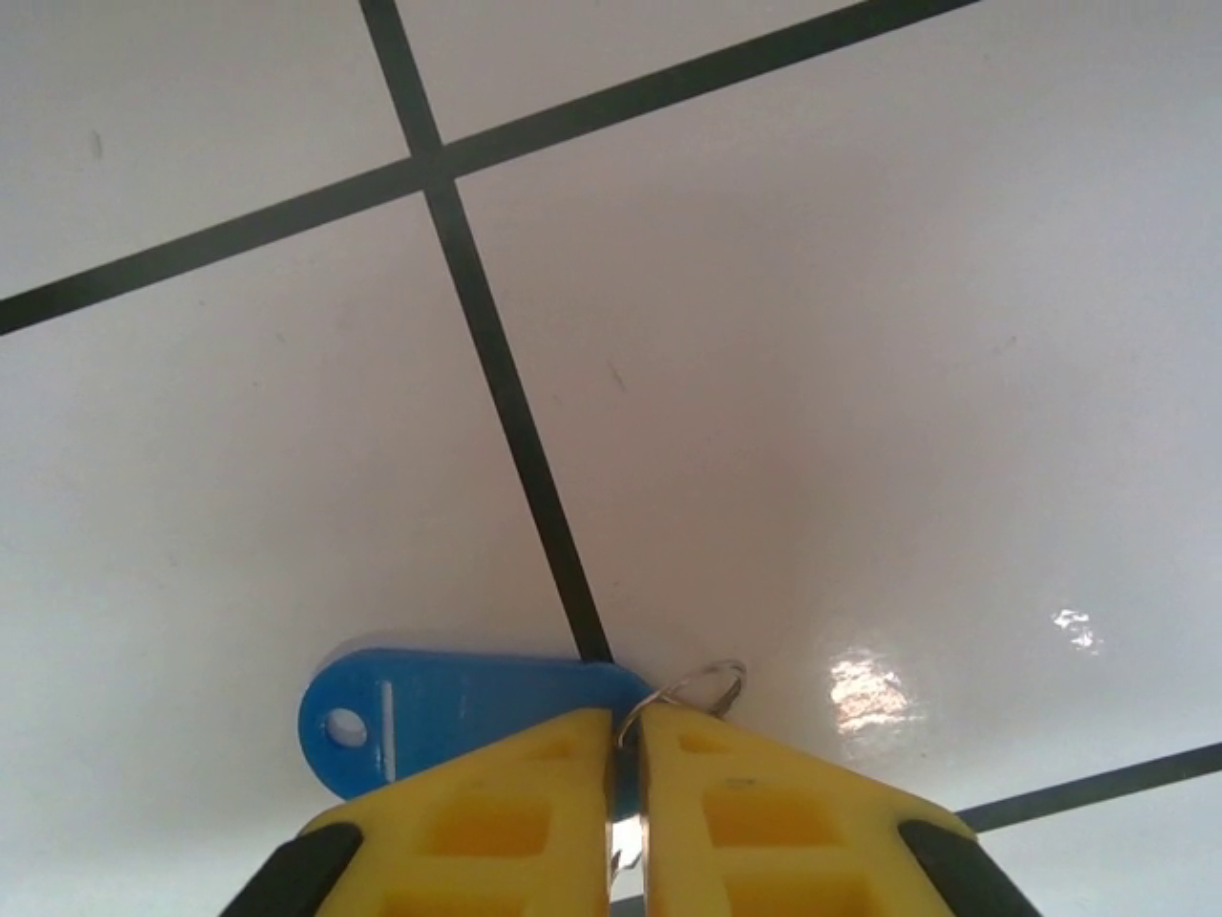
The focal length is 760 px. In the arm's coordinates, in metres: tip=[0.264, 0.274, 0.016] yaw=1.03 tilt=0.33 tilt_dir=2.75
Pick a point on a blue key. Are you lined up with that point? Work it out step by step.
Blue key: at (457, 705)
Where the gripper would land: (628, 723)
Error right in the picture ≈ -0.022 m
Error up in the picture ≈ 0.003 m
Picture right, in the arm's axes = (cos(yaw), sin(yaw)) = (cos(1.03), sin(1.03)) = (0.515, 0.857)
Picture up, in the arm's axes = (-sin(yaw), cos(yaw)) = (-0.857, 0.515)
Move = error right × picture right + error up × picture up = -0.022 × (0.515, 0.857) + 0.003 × (-0.857, 0.515) = (-0.014, -0.017) m
Goal = tip + move = (0.264, 0.274) + (-0.014, -0.017) = (0.250, 0.257) m
Distance to move = √((-0.014)² + (-0.017)²) = 0.022 m
Lined up (within 0.02 m)? 0.022 ≥ 0.02, so no
